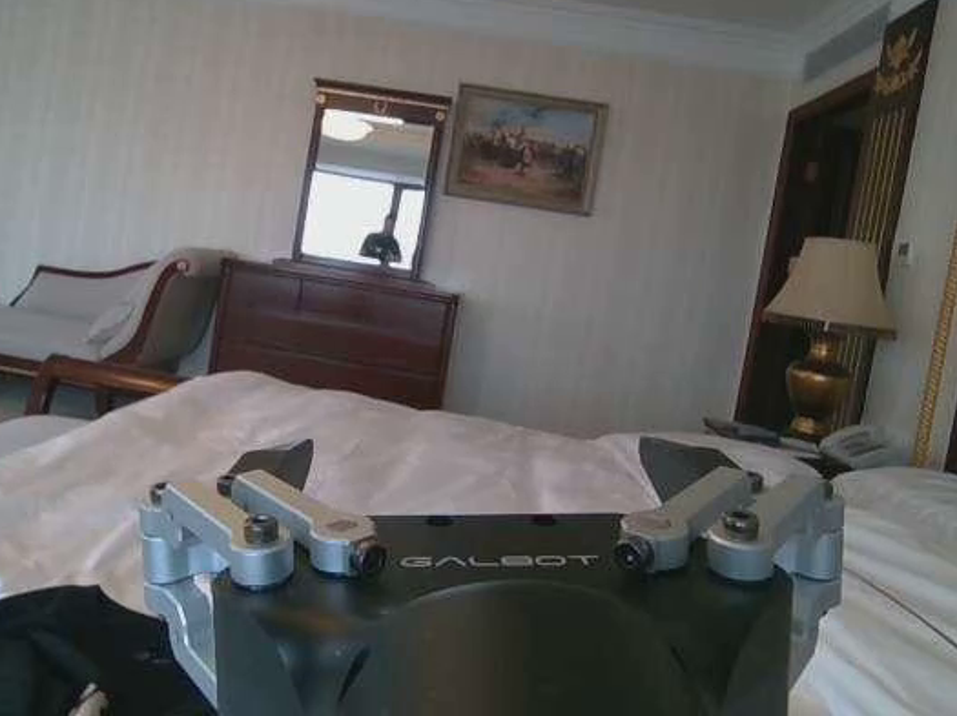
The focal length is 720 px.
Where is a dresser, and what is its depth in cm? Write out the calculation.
Position in the image: (369, 334)
Edges: (217, 309), (449, 350)
Size in pixels = √((449 - 217)² + (350 - 309)²) = 236 px
Real size ≈ 109.8 cm
Distance = focal length × real size / size in pixels = 720 × 109.8 / 236 = 335.0 cm
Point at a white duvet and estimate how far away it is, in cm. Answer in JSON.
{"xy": [41, 516], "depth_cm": 89.6}
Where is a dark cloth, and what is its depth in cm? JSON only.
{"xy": [24, 656], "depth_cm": 58.9}
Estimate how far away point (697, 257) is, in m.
3.682
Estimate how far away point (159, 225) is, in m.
3.798
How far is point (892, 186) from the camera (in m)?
2.552
